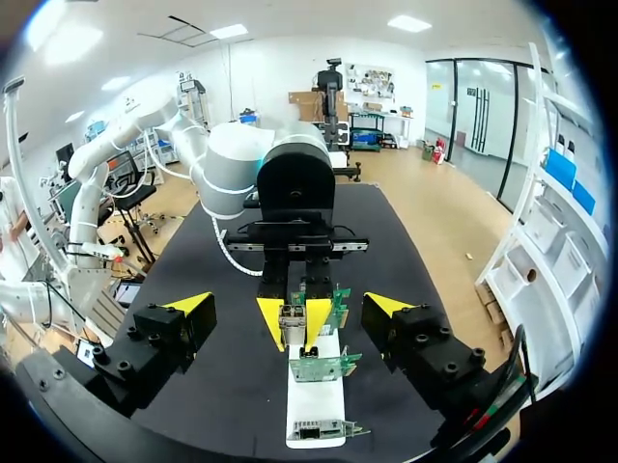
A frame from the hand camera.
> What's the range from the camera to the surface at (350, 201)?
Maybe 63.7cm.
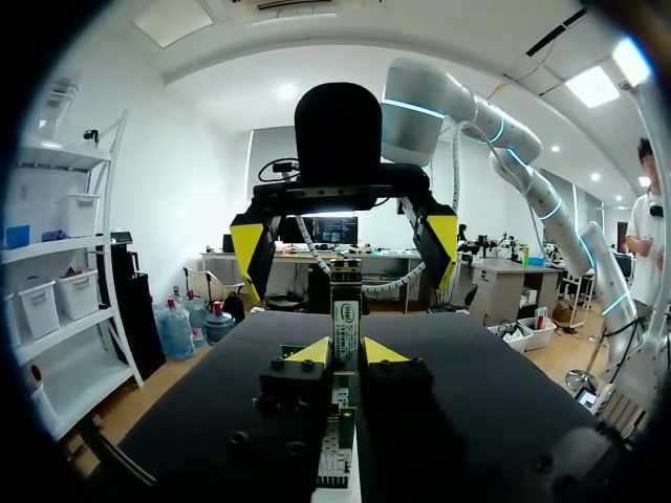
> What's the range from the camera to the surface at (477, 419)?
Maybe 20.9cm.
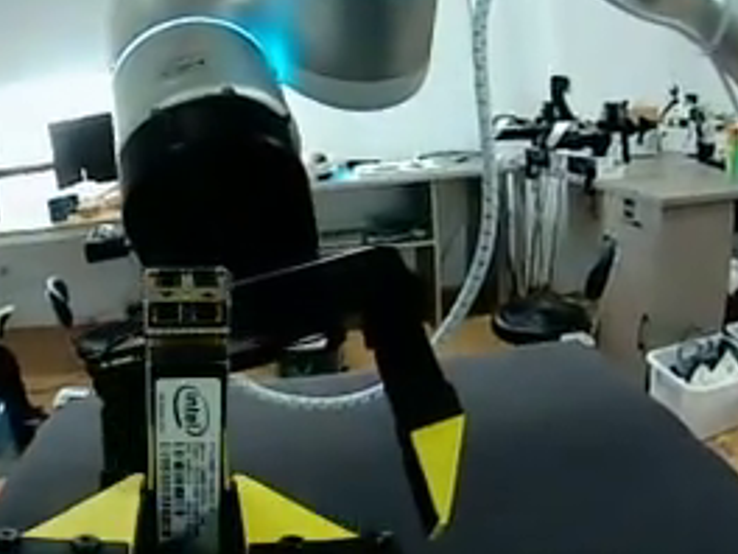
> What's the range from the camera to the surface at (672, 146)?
Maybe 276.3cm.
